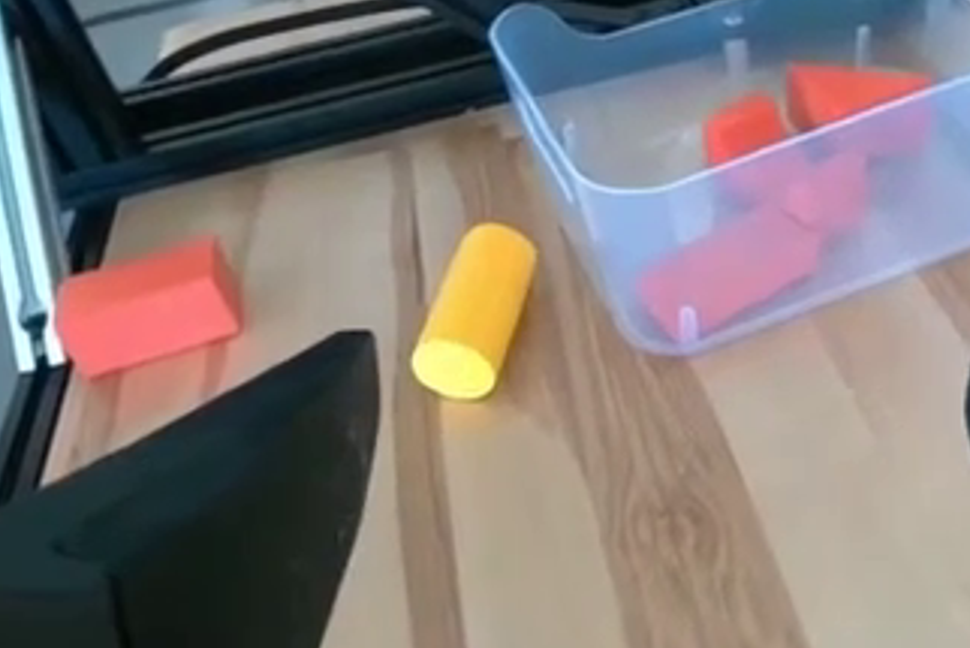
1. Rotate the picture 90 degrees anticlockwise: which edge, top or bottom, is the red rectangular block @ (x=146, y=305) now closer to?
bottom
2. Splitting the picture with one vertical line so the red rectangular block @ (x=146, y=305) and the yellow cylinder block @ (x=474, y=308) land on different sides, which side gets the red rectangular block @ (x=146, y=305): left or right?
left
